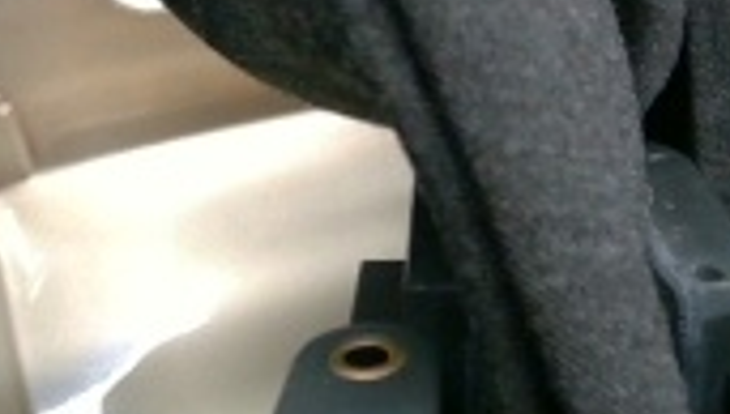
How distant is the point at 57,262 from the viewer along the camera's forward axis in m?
0.289

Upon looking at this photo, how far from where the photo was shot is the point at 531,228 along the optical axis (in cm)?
6.9

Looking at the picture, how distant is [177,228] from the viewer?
0.981ft

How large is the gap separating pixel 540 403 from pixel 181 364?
0.221m

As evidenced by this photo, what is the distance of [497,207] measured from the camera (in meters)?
0.070

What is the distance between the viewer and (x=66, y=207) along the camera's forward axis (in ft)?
0.972

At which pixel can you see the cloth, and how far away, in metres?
[569, 275], 0.070 metres

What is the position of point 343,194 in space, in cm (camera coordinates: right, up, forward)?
(-0.6, 0.5, 31.3)

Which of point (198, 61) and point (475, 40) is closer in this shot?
point (475, 40)

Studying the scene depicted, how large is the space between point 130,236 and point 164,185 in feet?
0.065

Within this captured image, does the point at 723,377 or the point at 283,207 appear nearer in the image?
the point at 723,377

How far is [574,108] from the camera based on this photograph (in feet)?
0.236

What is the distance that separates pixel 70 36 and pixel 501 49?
8.37 inches

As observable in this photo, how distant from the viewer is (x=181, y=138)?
312mm

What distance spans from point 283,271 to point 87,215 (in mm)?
62

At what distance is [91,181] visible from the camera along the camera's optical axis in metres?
0.301

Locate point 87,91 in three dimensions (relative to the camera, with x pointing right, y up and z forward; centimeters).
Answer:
(-8.0, 3.4, 28.0)
